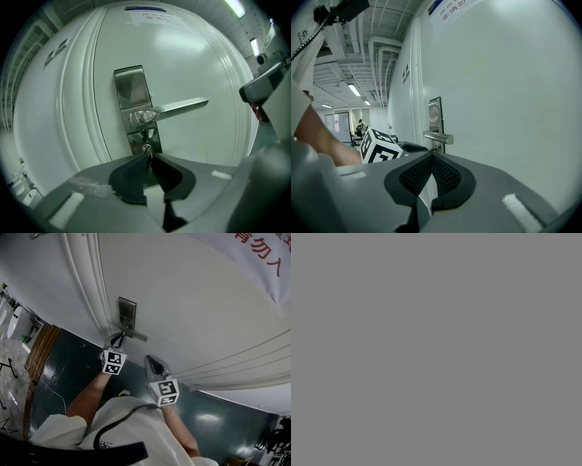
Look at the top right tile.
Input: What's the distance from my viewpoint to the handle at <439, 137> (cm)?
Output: 18.1 cm or so.
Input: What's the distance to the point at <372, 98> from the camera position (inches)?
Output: Roughly 118.3 in.
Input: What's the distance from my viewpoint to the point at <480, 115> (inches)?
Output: Around 6.2 in.
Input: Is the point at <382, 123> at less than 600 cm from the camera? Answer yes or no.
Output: yes
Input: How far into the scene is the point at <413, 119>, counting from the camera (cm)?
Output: 41.5 cm or so.
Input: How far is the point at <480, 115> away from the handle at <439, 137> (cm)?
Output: Somewhere around 10.9 cm.
